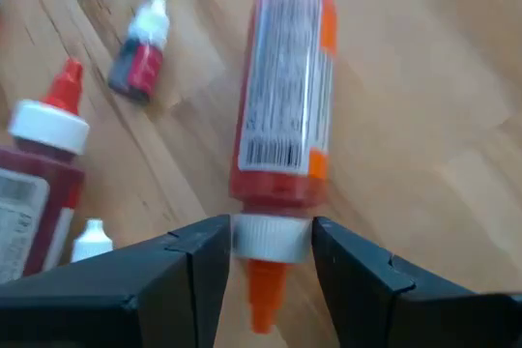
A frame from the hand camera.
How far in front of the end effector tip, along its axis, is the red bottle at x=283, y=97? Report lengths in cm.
Estimated 1.0 cm.
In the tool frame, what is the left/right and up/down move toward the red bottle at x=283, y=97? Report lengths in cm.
Move the gripper 0.2 cm to the right and 4.3 cm up.
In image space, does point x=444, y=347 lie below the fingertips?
Yes.
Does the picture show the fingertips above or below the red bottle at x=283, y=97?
In the picture, the fingertips are below the red bottle at x=283, y=97.
